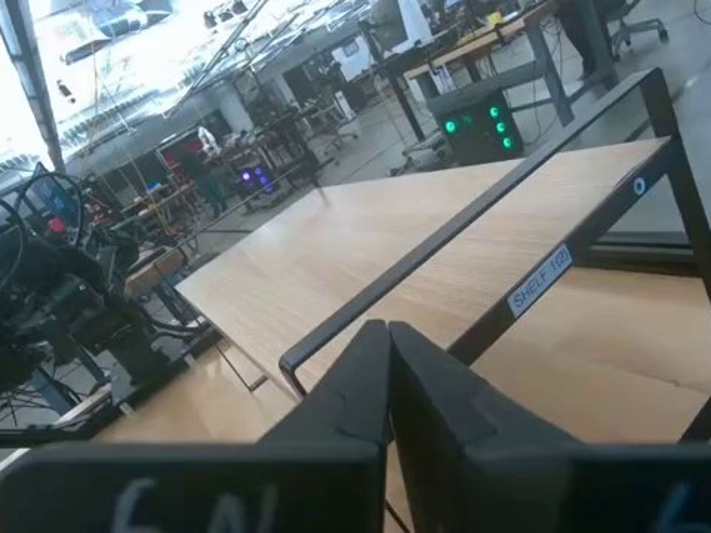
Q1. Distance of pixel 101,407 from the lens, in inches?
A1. 28.0 in

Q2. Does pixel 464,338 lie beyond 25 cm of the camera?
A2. no

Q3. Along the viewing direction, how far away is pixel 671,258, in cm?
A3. 37.5 cm

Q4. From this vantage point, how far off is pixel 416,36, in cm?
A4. 311.5 cm

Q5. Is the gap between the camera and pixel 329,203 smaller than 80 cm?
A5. yes

